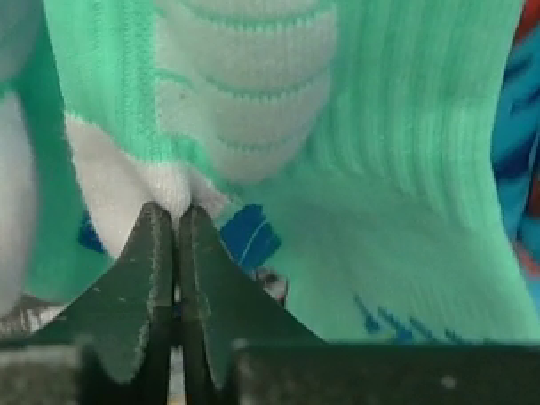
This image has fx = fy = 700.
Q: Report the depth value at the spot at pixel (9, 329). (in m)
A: about 0.319 m
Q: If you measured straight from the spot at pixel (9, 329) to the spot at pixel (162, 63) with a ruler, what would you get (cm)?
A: about 24.4 cm
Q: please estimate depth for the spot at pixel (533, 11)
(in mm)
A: about 199 mm
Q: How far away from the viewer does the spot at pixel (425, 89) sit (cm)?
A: about 11.2 cm
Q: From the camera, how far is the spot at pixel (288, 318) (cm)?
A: about 8.8 cm
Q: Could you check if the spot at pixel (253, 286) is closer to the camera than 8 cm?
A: no
